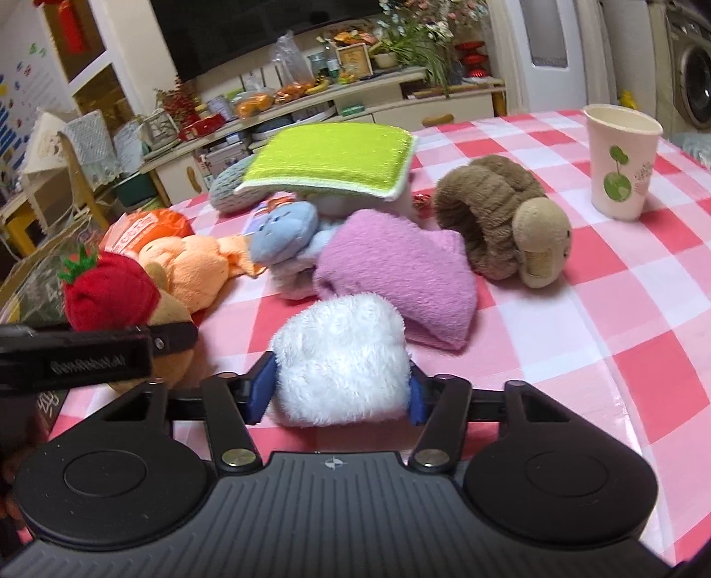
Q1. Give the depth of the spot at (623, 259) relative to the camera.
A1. roughly 164 mm

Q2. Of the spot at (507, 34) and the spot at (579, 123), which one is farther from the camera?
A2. the spot at (507, 34)

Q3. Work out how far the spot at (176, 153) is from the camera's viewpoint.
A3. roughly 1290 mm

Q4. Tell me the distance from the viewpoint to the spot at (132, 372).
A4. roughly 135 mm

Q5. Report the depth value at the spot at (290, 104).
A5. roughly 1188 mm

